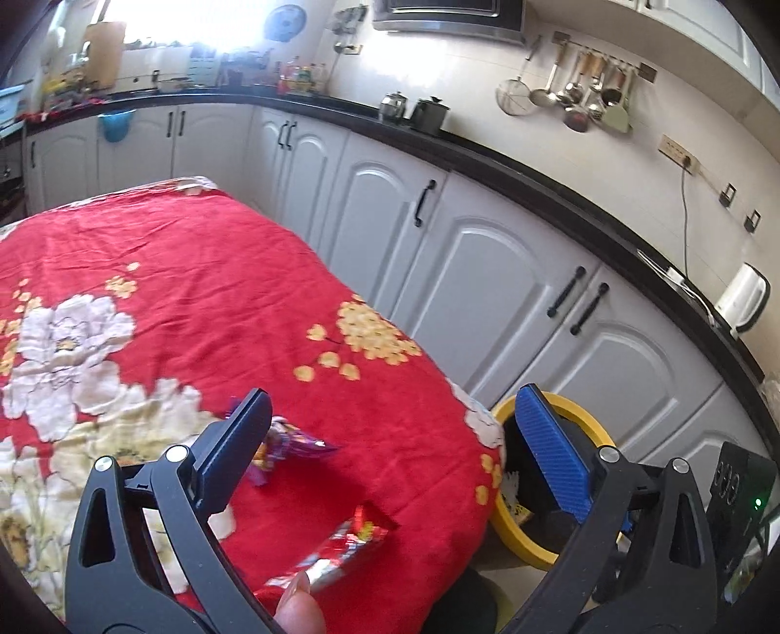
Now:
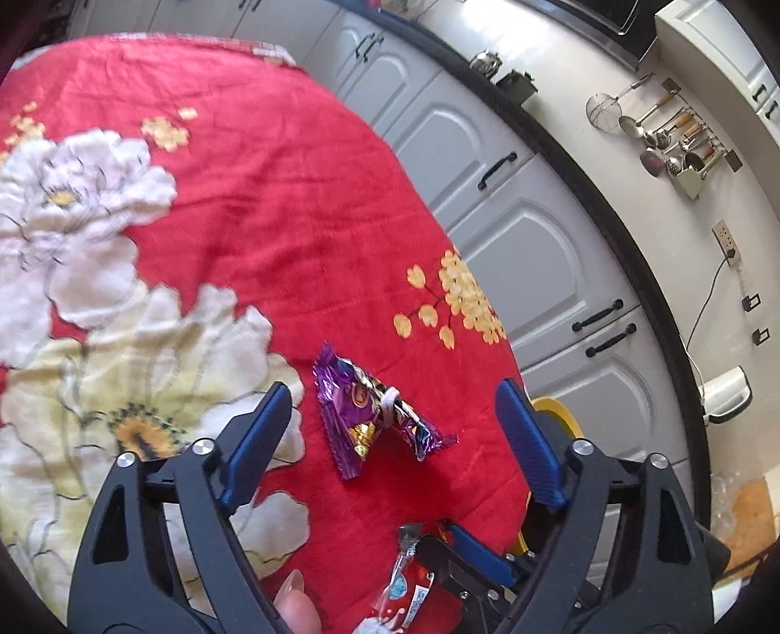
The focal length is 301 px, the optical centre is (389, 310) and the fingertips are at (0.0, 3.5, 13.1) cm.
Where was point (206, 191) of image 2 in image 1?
[153, 320]
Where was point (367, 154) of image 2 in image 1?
[270, 249]
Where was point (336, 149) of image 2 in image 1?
[243, 256]
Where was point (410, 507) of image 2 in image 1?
[320, 508]
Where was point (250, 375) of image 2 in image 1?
[189, 426]
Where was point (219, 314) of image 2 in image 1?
[169, 394]
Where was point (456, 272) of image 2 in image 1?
[353, 317]
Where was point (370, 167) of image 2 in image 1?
[273, 259]
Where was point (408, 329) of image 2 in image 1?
[310, 374]
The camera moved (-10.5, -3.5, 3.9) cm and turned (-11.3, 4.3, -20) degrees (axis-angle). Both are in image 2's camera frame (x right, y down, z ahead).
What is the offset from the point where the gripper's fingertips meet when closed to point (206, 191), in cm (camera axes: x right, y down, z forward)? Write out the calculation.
In image 1: (153, 320)
Lens distortion: too large to triangulate
Depth ≈ 15.0 cm
Right of the camera ≈ -11.3 cm
Down from the camera ≈ -7.4 cm
Offset = (right, down, depth) − fingertips = (-11.3, -7.4, 15.0) − (0.0, 3.5, 13.1) = (-11.3, -10.9, 1.9) cm
Would the fingertips close on that exact spot? no
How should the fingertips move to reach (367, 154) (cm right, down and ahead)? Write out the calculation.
In image 1: (270, 249)
Lens distortion: too large to triangulate
Depth ≈ 27.8 cm
Right of the camera ≈ -2.2 cm
Down from the camera ≈ -15.9 cm
Offset = (right, down, depth) − fingertips = (-2.2, -15.9, 27.8) − (0.0, 3.5, 13.1) = (-2.2, -19.4, 14.7) cm
Would the fingertips close on that exact spot? no
